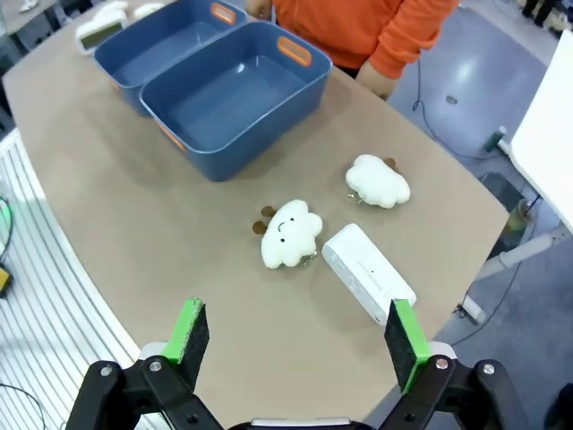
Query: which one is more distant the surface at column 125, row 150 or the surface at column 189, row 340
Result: surface at column 125, row 150
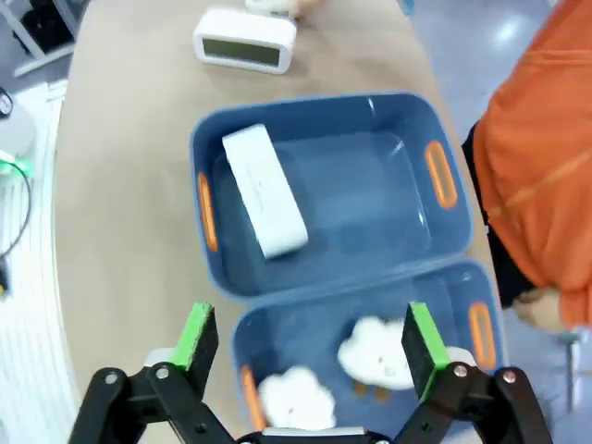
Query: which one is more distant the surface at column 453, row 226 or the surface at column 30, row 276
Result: surface at column 30, row 276
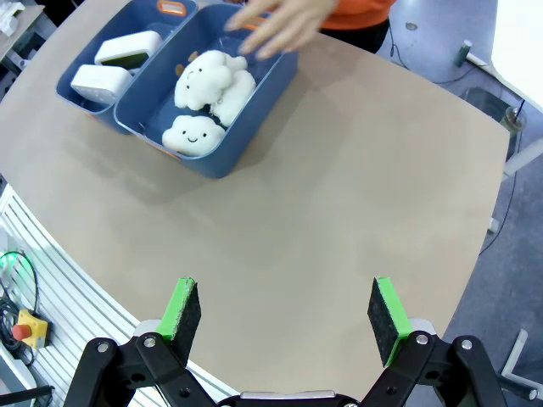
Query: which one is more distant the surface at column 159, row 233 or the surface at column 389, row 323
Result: surface at column 159, row 233
